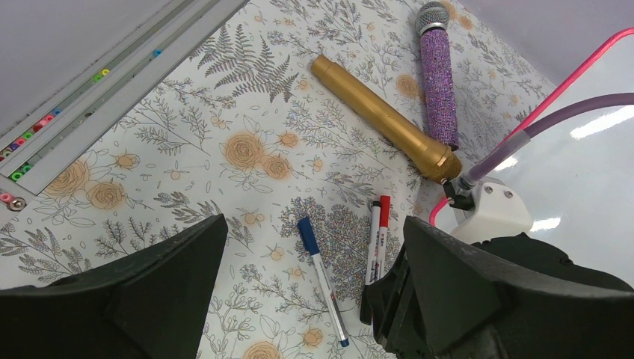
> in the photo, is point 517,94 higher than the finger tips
Yes.
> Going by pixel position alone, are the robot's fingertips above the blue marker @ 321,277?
Yes.
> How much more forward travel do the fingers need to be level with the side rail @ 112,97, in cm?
Roughly 21.2 cm.
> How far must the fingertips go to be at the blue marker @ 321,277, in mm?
My estimate: 211 mm.
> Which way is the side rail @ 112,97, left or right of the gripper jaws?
I'm going with left.
